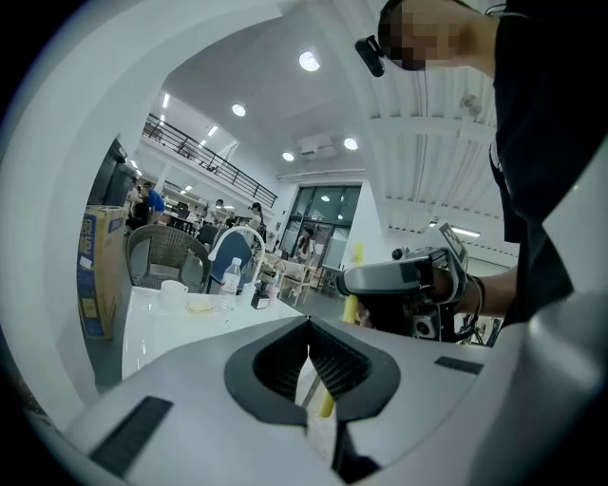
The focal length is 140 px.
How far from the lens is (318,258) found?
5.681 metres

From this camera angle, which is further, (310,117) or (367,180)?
(367,180)

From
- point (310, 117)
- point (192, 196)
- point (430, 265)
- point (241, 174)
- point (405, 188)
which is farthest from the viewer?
point (241, 174)

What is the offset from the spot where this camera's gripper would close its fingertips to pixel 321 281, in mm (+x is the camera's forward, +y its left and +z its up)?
(4002, -472, -1027)

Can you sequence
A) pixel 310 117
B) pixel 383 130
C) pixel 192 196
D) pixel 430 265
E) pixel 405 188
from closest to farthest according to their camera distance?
1. pixel 430 265
2. pixel 383 130
3. pixel 405 188
4. pixel 310 117
5. pixel 192 196

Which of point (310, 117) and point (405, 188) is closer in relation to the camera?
point (405, 188)

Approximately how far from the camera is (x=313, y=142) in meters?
4.625

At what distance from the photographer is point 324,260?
5550 millimetres

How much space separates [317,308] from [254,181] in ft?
19.625

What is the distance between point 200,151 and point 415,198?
22.493 ft

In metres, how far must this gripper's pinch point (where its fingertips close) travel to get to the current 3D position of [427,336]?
0.135

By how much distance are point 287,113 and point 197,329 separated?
543.7 cm

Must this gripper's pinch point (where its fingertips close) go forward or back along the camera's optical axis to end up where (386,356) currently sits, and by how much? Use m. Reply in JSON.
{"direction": "back", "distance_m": 0.056}

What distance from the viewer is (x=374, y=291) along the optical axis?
12.0 centimetres

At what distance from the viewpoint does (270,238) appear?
657.6cm

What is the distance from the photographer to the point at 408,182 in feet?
6.775

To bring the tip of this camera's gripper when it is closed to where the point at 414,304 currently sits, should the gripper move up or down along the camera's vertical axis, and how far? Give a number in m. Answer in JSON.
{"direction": "down", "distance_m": 0.022}

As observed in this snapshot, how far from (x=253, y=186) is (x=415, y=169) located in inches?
244.59

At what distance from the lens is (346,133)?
379.5 centimetres

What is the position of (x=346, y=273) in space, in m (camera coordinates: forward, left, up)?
(0.129, -0.038, -0.027)

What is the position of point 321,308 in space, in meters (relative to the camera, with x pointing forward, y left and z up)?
(2.542, -0.306, -1.185)

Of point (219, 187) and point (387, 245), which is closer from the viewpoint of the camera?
point (387, 245)

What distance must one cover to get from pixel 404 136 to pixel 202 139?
21.064 feet

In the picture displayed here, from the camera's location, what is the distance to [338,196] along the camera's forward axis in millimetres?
5862

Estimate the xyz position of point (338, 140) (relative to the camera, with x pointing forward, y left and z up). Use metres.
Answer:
(4.154, -1.129, 3.536)

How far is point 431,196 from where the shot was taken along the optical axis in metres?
2.091

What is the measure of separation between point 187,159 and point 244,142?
2461 mm
